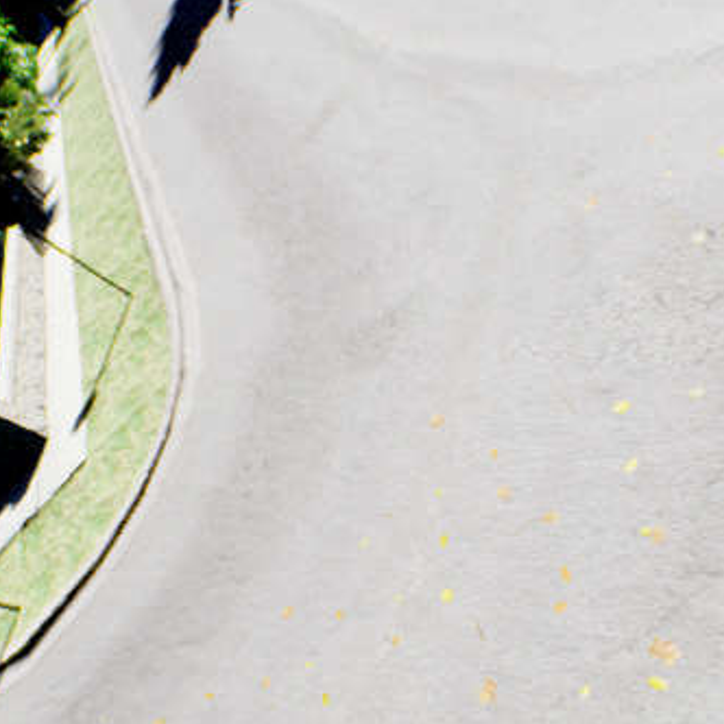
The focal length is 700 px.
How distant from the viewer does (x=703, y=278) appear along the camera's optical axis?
15.2 ft

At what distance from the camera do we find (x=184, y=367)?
9078mm

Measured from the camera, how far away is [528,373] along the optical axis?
17.0ft

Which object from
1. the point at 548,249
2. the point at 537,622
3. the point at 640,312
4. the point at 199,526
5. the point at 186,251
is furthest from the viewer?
the point at 186,251

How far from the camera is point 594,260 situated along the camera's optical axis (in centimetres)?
536

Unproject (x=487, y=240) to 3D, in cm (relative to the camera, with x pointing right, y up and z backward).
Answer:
(113, 103, -633)

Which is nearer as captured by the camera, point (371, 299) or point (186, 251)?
point (371, 299)

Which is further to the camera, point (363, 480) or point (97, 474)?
point (97, 474)

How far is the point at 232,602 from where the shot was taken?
609cm

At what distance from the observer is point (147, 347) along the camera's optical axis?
9.96 metres

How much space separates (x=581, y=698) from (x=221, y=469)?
15.0 ft

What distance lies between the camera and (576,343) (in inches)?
199

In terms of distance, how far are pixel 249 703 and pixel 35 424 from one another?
6942mm

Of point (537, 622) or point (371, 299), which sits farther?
point (371, 299)

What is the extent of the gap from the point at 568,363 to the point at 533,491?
100 centimetres

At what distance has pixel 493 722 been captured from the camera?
3933 mm

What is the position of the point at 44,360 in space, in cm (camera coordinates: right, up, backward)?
(-549, -7, -1251)

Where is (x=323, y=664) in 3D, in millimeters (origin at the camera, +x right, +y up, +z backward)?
(-283, -2289, -5026)

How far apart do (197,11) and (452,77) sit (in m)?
12.2

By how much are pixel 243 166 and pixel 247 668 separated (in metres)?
7.89

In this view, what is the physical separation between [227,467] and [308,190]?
3.89m

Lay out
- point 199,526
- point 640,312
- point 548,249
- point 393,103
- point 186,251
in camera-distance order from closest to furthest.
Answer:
point 640,312 → point 548,249 → point 199,526 → point 393,103 → point 186,251

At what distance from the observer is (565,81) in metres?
6.76
